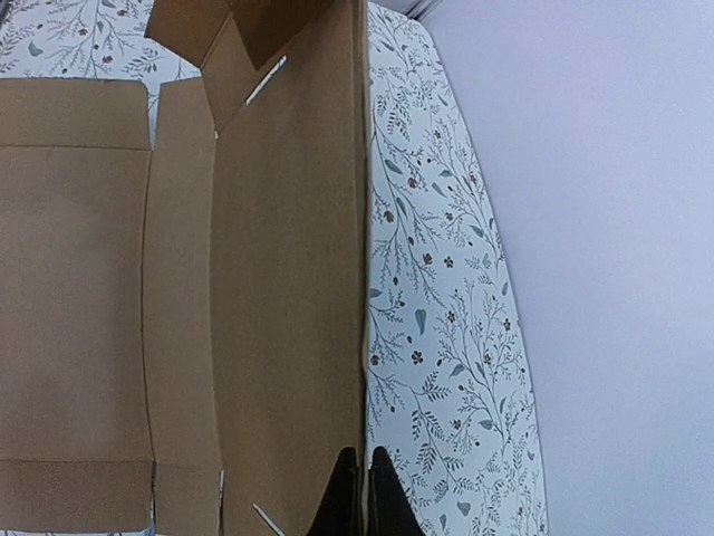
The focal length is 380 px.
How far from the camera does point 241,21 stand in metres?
0.194

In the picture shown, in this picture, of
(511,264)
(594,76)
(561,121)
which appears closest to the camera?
(594,76)

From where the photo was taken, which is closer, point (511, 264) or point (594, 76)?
point (594, 76)

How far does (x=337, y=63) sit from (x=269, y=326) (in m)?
0.117

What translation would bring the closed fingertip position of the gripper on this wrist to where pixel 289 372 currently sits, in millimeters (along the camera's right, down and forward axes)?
(-30, -8, 60)

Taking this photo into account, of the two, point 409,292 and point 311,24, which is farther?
point 409,292

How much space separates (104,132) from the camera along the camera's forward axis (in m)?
0.245

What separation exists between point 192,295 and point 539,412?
539mm

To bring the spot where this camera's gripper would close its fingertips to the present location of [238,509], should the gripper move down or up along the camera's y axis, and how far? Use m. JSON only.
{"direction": "down", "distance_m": 0.122}

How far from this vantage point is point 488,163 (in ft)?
1.965

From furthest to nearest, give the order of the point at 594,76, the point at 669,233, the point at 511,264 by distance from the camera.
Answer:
the point at 511,264
the point at 594,76
the point at 669,233

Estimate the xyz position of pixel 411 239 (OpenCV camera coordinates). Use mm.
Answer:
(65, -33, 473)

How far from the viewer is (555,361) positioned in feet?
1.687

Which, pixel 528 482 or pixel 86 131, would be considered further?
pixel 528 482

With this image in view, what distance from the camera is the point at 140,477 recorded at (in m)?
0.223

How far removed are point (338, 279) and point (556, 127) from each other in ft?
1.706

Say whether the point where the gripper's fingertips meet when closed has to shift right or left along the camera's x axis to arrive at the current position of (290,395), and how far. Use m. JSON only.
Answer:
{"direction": "left", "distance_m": 0.030}

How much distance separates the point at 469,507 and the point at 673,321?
35.8 cm

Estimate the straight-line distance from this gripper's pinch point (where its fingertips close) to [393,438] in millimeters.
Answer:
321

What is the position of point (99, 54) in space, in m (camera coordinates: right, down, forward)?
(-0.278, -0.227, 0.299)

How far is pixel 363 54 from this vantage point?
111mm

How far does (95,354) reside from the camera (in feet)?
0.749

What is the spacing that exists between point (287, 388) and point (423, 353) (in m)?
0.305

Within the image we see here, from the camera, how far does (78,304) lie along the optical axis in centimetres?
22.8

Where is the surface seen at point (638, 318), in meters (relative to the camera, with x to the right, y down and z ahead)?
(0.371, 0.070, 0.407)

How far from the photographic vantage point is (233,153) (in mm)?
233

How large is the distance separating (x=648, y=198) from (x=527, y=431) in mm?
384
